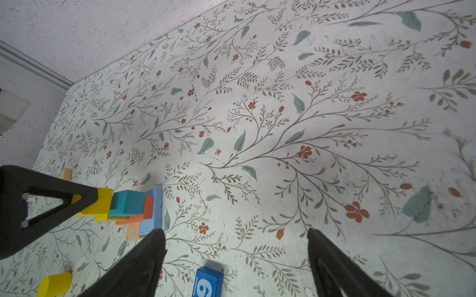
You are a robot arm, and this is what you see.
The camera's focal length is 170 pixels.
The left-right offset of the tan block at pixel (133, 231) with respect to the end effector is 16 cm to the left.
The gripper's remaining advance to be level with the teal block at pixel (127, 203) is 10 cm.
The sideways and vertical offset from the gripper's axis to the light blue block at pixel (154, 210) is 12 cm to the left and 11 cm down.
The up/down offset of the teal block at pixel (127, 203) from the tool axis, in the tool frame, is 8 cm down.
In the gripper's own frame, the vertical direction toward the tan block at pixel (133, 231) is down.
